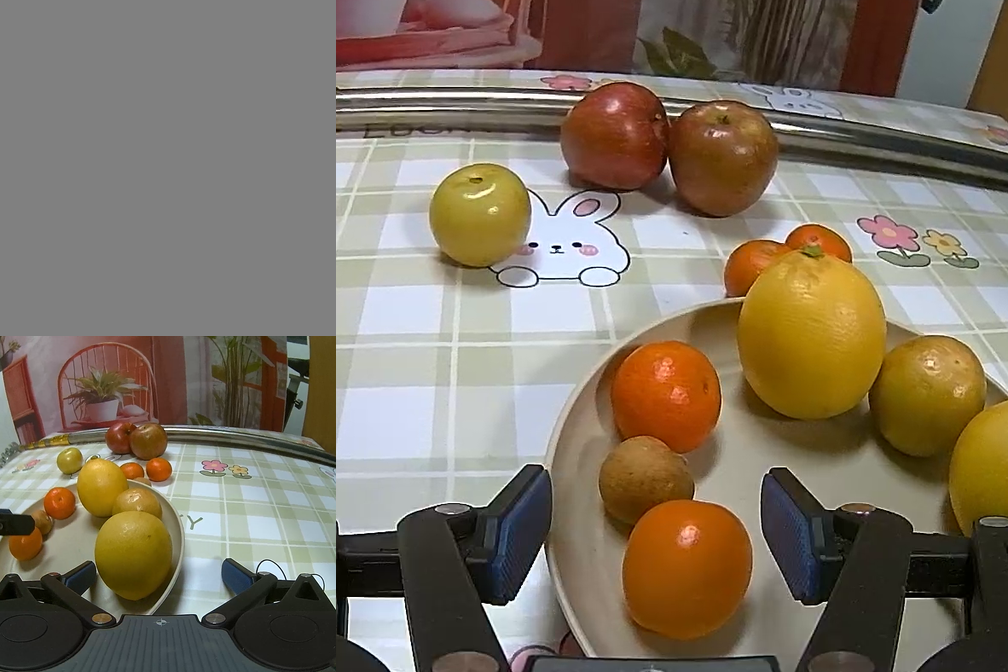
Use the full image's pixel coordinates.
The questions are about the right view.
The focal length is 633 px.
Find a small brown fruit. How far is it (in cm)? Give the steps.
Location: (645, 481)
Edge pixels: (601, 498), (682, 457)
Size in pixels = √((682 − 601)² + (498 − 457)²) = 91 px
Actual size ≈ 2.6 cm
Distance from the camera = focal length × actual size / size in pixels = 633 × 2.6 / 91 = 18.1 cm
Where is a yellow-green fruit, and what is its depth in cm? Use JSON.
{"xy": [927, 395], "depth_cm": 20.5}
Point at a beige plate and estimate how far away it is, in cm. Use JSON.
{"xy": [742, 471], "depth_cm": 21.3}
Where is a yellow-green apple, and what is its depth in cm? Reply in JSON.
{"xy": [479, 215], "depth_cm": 25.7}
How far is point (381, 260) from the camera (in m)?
0.273
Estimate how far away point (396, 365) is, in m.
0.228
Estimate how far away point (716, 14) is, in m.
0.694
